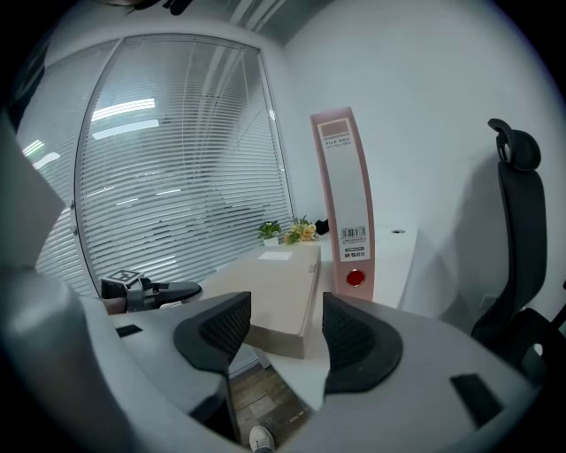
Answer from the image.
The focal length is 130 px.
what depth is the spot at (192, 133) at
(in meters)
0.495m

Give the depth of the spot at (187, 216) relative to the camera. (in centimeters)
50.9cm

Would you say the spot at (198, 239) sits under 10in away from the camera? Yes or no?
no

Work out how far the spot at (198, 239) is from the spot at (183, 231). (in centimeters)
7.4cm

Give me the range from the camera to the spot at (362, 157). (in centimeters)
14.4cm

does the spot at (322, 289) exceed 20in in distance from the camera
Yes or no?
no

